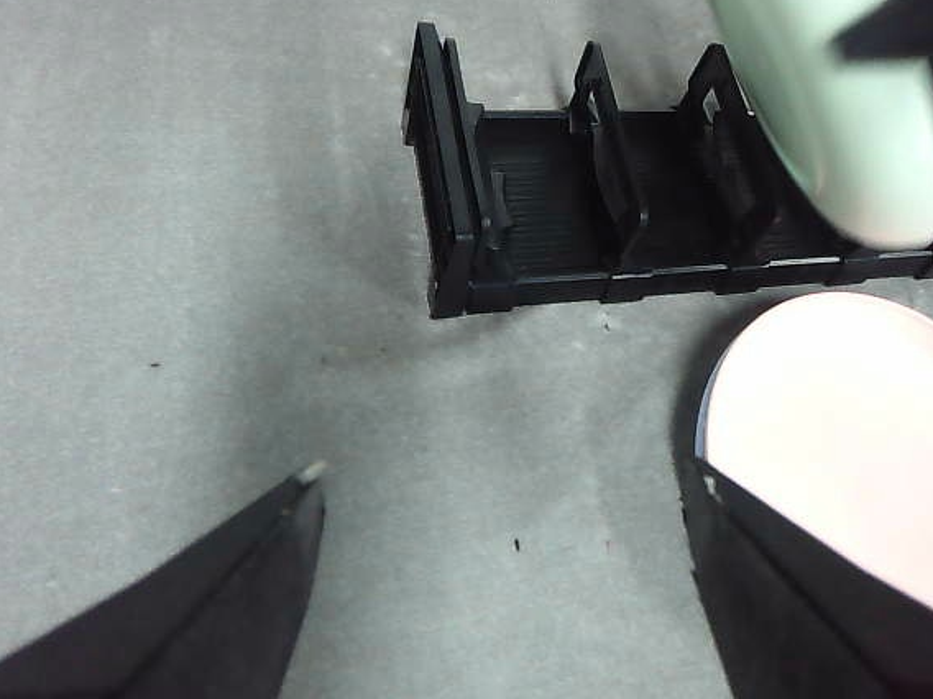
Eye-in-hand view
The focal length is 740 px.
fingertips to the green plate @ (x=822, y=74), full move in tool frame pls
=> 9.0 centimeters right, 5.8 centimeters up, 12.1 centimeters forward.
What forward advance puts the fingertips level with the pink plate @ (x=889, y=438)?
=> 24.1 centimeters.
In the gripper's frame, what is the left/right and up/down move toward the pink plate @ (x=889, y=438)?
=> 20.1 centimeters right, 13.3 centimeters down.
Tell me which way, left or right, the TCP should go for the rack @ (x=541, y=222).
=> Right.
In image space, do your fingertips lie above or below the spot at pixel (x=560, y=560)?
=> Above.
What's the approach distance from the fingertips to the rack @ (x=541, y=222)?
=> 29.1 centimeters.
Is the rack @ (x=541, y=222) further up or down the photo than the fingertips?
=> Up.
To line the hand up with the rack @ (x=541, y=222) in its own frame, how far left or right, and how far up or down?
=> 1.8 centimeters right, 2.8 centimeters down.
